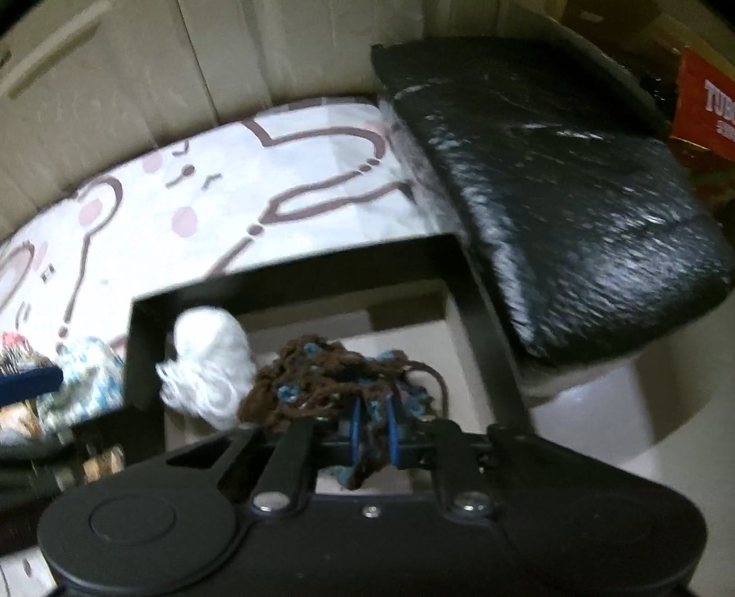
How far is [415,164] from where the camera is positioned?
241mm

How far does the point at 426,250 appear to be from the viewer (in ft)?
0.644

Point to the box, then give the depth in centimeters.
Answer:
[321,271], 19.2 centimeters

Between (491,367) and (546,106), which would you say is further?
(546,106)

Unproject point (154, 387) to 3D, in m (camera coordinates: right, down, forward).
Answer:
(-0.131, 0.041, 0.170)

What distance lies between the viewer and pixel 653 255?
0.543 ft

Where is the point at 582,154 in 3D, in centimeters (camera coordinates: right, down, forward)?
(14.9, -11.8, 19.3)

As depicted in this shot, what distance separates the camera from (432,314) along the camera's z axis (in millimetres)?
235

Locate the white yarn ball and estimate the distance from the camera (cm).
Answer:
(206, 358), 17.3 cm

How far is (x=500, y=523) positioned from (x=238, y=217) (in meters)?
0.299

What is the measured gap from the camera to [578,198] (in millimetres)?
180

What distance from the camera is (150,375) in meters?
0.169

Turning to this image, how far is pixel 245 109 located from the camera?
342 mm

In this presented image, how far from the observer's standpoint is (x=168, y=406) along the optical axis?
0.594 ft

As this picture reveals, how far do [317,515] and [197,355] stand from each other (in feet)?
0.483

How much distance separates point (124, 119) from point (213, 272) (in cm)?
27.7

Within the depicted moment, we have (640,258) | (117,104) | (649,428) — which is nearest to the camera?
(640,258)

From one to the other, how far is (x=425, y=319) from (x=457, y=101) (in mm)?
173

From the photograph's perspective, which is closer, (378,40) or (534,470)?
(534,470)
